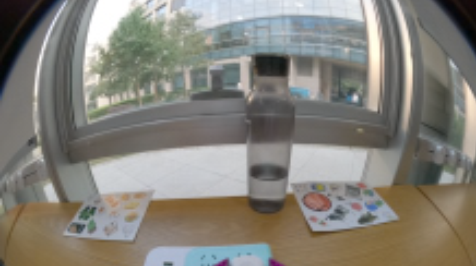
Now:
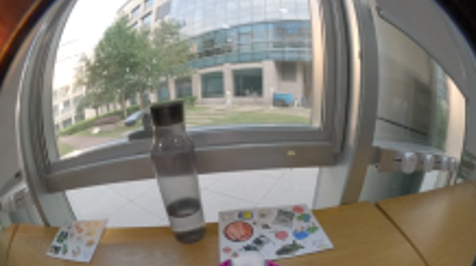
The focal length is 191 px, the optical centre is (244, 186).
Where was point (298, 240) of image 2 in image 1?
[371, 212]
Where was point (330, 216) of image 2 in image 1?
[388, 194]
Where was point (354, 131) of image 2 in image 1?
[407, 118]
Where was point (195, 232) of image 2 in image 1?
[279, 200]
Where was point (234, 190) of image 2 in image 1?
hidden
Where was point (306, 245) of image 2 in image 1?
[379, 216]
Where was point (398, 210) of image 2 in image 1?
[434, 195]
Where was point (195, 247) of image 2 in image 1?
[277, 217]
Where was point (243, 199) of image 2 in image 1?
hidden
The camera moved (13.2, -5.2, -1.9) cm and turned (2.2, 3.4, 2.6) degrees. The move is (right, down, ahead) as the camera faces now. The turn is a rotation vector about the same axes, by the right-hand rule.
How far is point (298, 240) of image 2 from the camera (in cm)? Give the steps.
Same point in image 1: (371, 212)
Lens distortion: too large to triangulate
Depth by eye ≈ 34.5 cm
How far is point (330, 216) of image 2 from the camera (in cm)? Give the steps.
Same point in image 1: (388, 194)
Lens distortion: too large to triangulate
Depth by eye ≈ 40.4 cm
